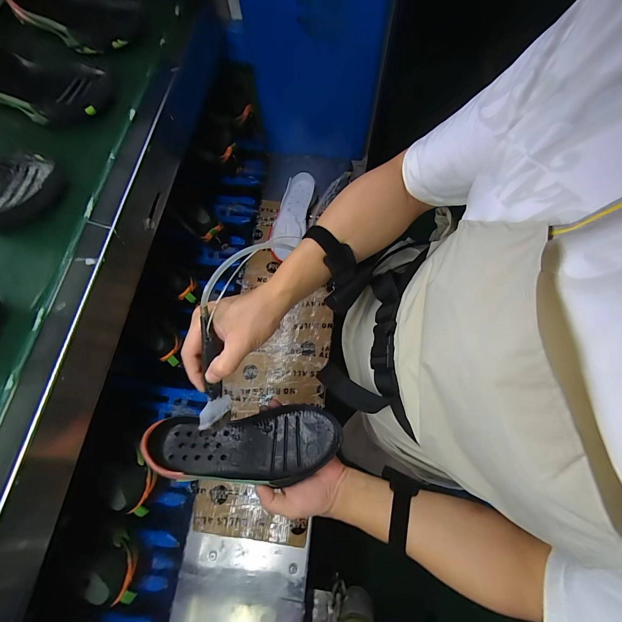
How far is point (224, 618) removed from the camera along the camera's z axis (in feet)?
1.76

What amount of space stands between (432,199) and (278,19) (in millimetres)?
459

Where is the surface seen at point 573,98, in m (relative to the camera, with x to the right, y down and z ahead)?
(0.151, -0.122, 0.178)

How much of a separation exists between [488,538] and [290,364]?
442 mm

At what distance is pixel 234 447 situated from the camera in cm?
43.5

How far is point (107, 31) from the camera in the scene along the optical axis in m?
0.47

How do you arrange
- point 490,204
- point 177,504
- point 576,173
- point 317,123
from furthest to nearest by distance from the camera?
point 317,123 → point 177,504 → point 490,204 → point 576,173

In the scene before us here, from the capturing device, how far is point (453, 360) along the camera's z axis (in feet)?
0.77

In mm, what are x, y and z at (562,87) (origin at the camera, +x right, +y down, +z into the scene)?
(150, -133, 184)

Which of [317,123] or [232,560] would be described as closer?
[232,560]

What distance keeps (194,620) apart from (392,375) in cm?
57.7

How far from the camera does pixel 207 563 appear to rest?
561 mm

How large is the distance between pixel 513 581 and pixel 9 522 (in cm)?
77.2

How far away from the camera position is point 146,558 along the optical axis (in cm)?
57.7

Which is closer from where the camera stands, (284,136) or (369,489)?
(369,489)

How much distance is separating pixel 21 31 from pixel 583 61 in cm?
74.8

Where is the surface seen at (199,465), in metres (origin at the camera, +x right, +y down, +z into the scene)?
(-0.150, 0.209, 0.418)

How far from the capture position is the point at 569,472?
6.74 inches

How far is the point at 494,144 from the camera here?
0.24 metres

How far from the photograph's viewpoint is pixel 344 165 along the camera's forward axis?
33.79 inches

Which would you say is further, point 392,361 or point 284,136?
point 284,136

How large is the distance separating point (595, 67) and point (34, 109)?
1.900ft

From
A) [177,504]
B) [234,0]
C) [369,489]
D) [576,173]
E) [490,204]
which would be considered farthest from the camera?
[177,504]
